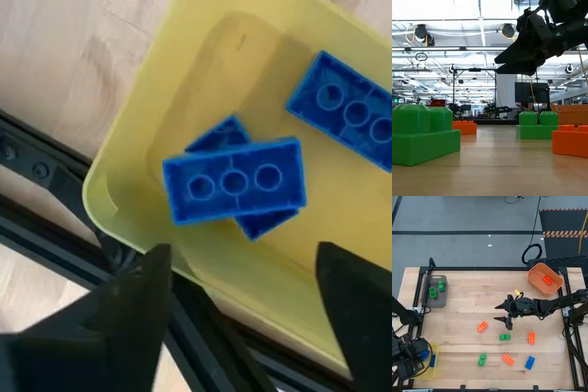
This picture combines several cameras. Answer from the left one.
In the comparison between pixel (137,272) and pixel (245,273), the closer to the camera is pixel (137,272).
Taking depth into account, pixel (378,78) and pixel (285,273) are 12.6 centimetres apart.
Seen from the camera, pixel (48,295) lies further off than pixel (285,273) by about 4.9 centimetres.
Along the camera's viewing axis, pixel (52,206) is 24.3 centimetres out.
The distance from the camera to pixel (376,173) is 20.9 centimetres.
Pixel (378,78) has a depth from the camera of 18.8 centimetres.
